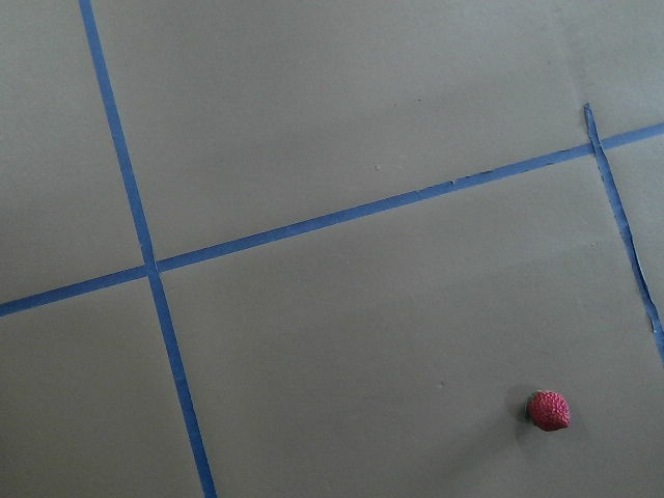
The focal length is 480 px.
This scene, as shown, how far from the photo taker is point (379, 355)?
0.403 meters

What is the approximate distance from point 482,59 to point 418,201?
0.141 m

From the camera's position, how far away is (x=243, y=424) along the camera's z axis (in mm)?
394

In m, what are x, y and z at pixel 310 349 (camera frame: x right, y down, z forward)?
(-0.018, 0.081, 0.401)

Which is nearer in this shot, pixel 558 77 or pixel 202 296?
pixel 202 296

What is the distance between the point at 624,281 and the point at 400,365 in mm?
207

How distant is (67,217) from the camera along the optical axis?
0.402 metres

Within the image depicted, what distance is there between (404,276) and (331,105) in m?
0.161

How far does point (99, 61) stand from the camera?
0.415 m

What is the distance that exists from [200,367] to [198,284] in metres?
0.068

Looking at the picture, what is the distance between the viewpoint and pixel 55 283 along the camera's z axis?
0.397 meters

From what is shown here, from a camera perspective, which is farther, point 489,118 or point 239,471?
point 489,118

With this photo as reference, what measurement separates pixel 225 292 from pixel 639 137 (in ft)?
1.271

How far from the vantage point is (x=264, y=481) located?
390 millimetres

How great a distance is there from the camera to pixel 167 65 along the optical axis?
1.367 ft

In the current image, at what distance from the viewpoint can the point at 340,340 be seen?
402 millimetres

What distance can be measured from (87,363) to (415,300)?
274mm

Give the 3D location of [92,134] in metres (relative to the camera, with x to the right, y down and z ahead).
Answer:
(-0.203, -0.100, 0.409)

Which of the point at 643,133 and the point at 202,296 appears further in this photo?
the point at 643,133

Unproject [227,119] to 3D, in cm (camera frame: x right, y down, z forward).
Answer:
(-9.0, -11.3, 41.5)

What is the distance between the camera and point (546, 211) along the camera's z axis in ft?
1.374
